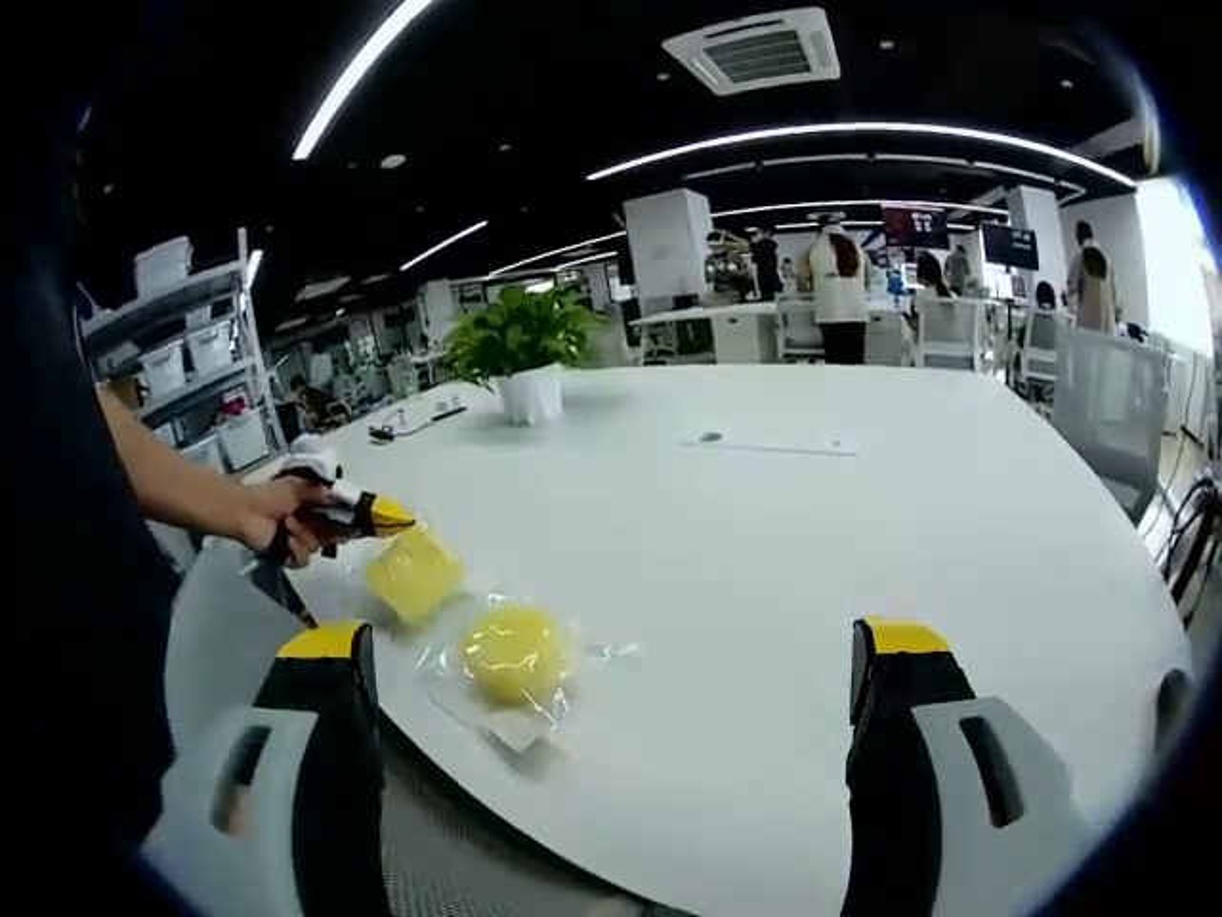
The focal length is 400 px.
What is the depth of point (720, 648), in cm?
27.4
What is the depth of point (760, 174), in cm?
456.0
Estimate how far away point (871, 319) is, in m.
2.33
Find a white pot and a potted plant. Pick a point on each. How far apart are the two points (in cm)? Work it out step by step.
White pot: pixel (527, 392), depth ≈ 88.4 cm
Potted plant: pixel (516, 344), depth ≈ 77.9 cm
Offset in the image plane ≈ 8.4 cm
Depth offset = 88.4 − 77.9 = 10.5 cm
Straight-line distance = √(offset in the image plane² + depth offset²) = √(8.4² + 10.5²) = 13.4 cm
